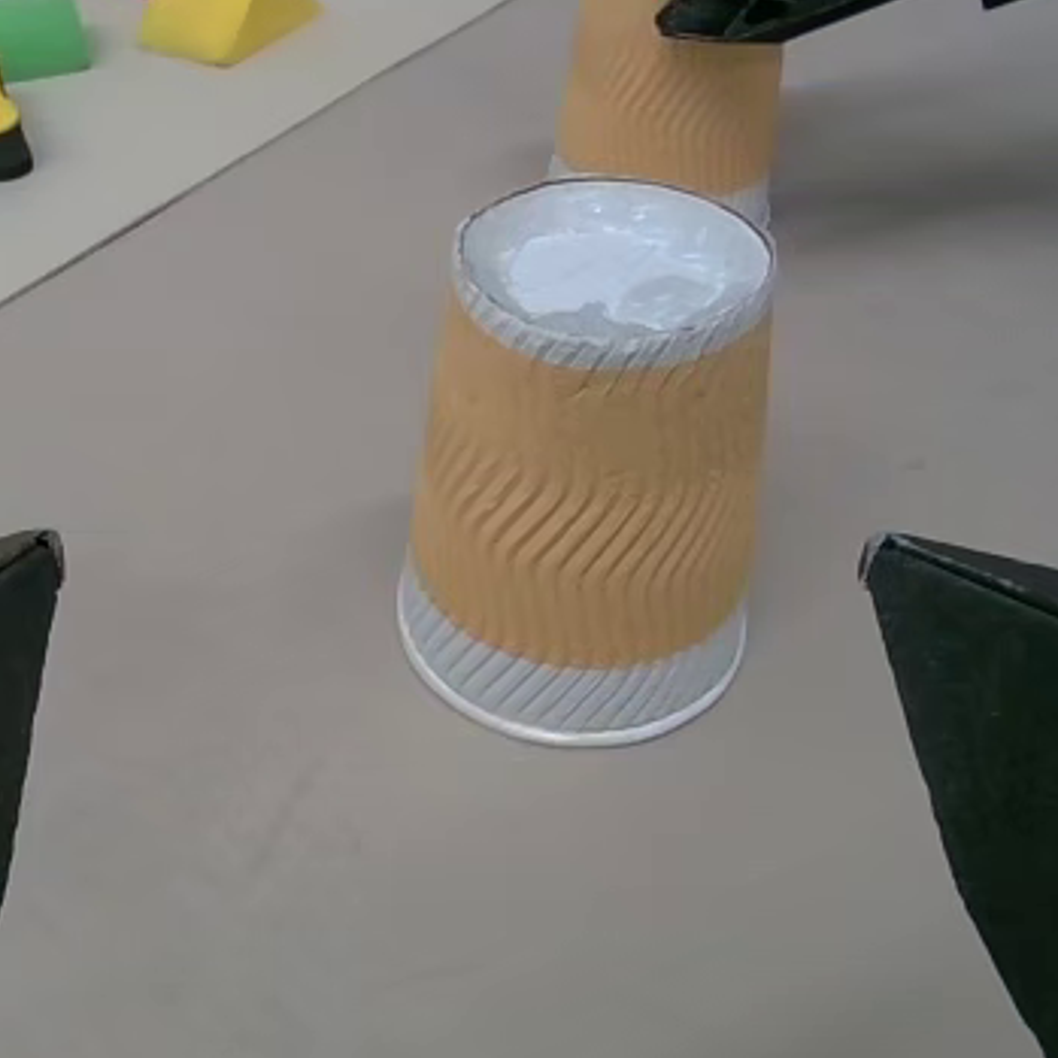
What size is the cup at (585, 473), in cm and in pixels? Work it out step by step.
Physical size: about 10.1 cm
Edge pixels: (559, 744), (614, 180)
Size in pixels = sqrt((614 - 559)^2 + (744 - 180)^2) = 567 px
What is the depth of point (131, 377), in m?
0.309
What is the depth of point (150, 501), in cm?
27.2
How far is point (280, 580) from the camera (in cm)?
25.3
